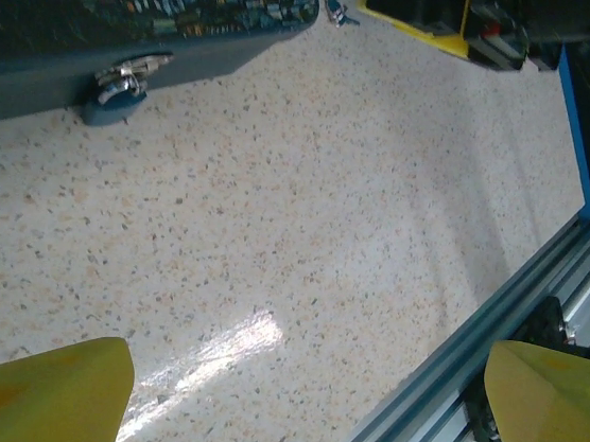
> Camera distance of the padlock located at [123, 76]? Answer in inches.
That's 6.4 inches.
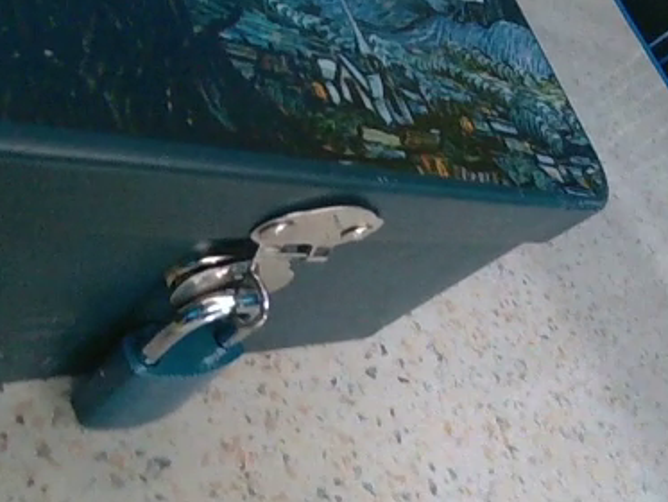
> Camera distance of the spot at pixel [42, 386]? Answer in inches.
That's 5.0 inches.
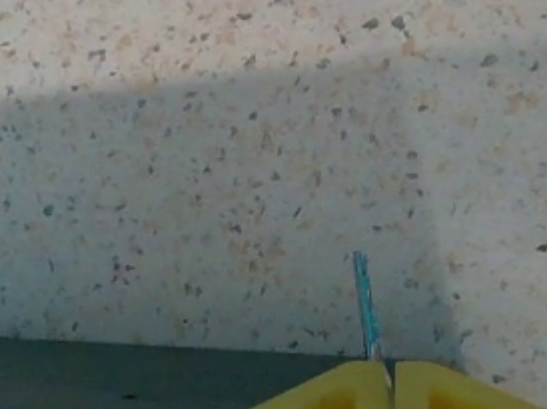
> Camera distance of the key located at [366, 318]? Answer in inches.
That's 6.6 inches.
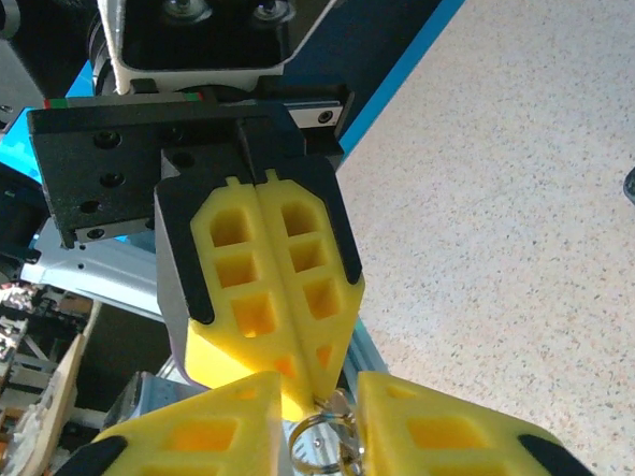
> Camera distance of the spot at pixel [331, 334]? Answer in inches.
That's 4.4 inches.
